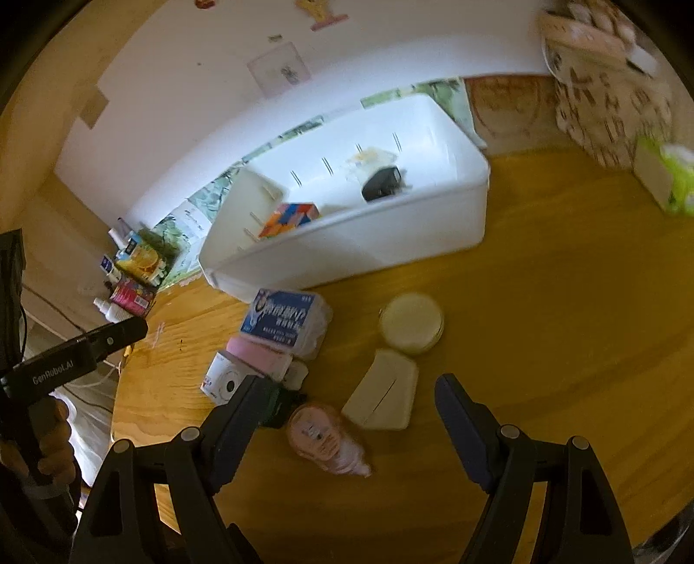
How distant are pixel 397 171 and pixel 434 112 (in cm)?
9.8

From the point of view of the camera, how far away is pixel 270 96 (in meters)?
0.285

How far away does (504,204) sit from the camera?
24.5 cm

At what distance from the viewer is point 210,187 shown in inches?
16.13

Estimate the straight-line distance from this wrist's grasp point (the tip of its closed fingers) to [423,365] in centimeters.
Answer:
9.6

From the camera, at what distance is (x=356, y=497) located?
0.560ft

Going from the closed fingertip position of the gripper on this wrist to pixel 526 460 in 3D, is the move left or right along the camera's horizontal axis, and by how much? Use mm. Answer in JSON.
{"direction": "right", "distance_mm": 49}

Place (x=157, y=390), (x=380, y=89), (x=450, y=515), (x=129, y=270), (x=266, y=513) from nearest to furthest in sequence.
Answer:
(x=450, y=515) < (x=266, y=513) < (x=380, y=89) < (x=157, y=390) < (x=129, y=270)

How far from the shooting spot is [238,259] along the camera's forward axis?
23.7 cm

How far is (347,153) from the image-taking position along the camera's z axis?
37.1cm

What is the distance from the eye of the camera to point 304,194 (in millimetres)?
404

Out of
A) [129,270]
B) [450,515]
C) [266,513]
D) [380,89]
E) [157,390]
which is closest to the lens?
[450,515]

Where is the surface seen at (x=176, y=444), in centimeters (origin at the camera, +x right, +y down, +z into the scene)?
(-5.5, 4.4, 6.3)

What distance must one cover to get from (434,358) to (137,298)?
612 millimetres

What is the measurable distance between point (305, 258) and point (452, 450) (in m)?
0.205

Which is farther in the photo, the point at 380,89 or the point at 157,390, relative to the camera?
the point at 157,390

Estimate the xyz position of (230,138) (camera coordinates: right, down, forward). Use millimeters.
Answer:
(-193, -269, 336)

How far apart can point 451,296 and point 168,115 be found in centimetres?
49.1

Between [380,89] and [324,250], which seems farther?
[380,89]

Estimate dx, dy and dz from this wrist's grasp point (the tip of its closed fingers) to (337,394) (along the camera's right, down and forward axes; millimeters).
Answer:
(-13, 40, 94)

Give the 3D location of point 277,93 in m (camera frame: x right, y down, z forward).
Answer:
(-0.105, -0.304, 0.282)

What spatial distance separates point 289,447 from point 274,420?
1.53 inches

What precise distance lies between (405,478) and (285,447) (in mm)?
112

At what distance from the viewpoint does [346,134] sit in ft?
1.126

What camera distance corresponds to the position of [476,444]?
2.71 inches

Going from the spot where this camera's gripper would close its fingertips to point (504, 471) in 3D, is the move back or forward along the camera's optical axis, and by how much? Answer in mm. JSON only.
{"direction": "back", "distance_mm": 76}

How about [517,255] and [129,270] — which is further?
[129,270]
